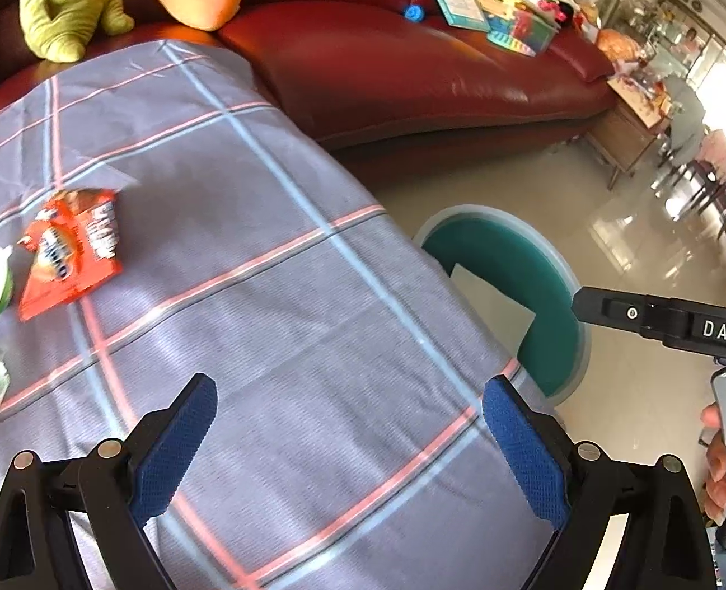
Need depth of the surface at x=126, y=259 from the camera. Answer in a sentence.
The surface at x=126, y=259 sits about 17.8 cm away.
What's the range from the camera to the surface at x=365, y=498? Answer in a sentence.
It's roughly 15.3 cm from the lens.
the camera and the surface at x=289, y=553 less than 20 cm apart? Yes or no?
yes
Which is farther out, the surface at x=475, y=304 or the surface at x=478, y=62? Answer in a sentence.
The farther one is the surface at x=478, y=62.
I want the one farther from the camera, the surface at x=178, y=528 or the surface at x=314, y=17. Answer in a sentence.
The surface at x=314, y=17 is further.
